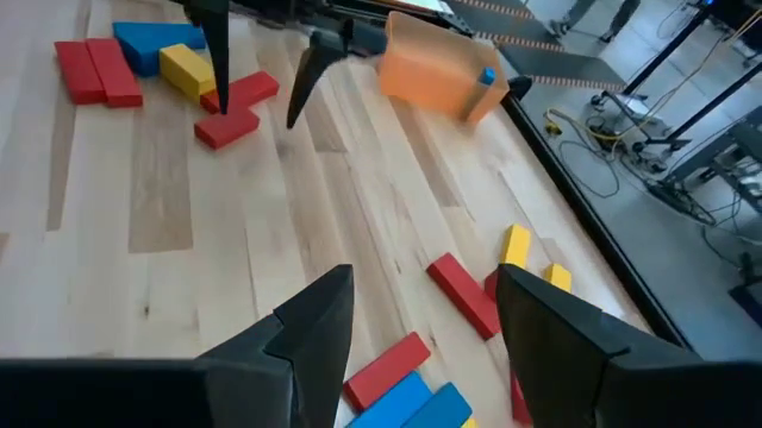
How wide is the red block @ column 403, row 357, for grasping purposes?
2.3 cm.
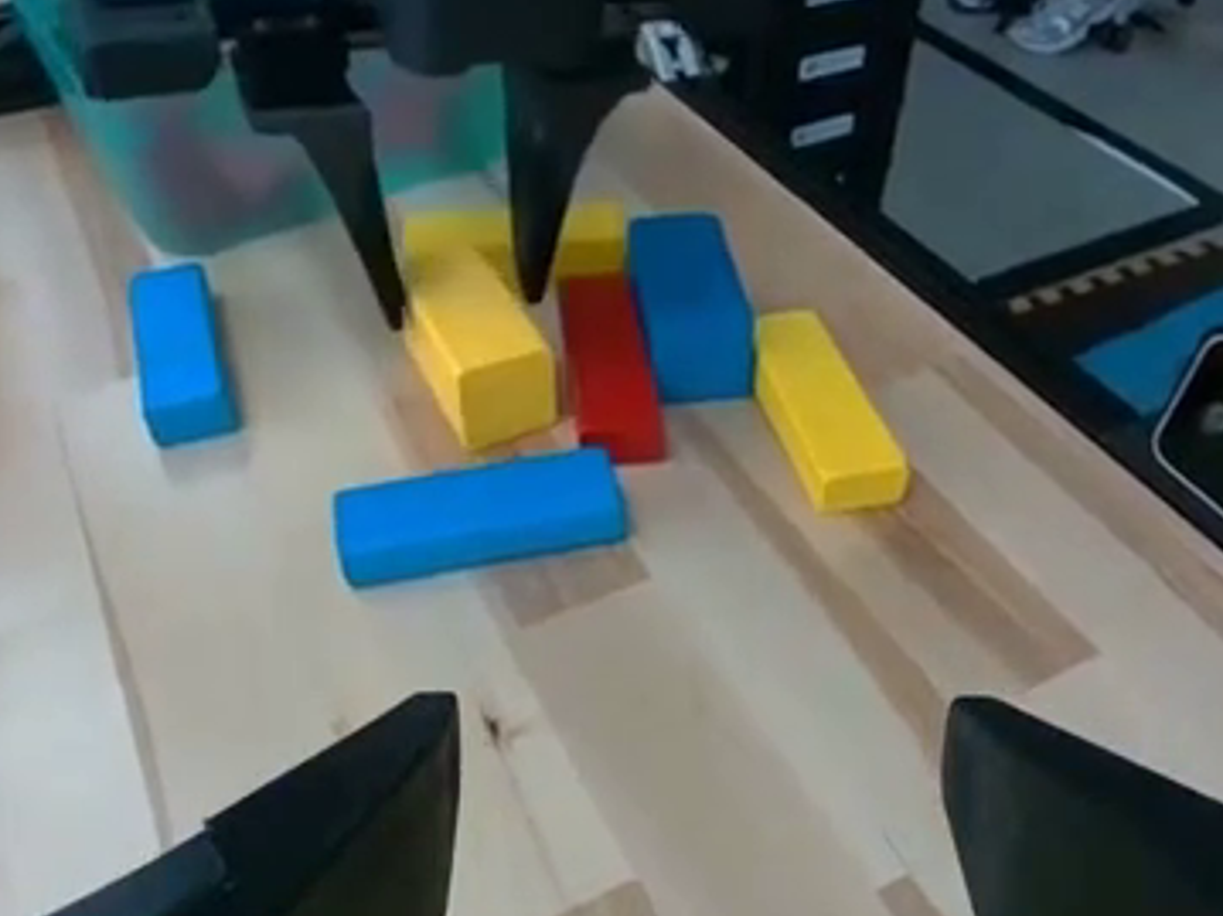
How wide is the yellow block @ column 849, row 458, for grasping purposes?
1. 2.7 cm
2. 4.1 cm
1
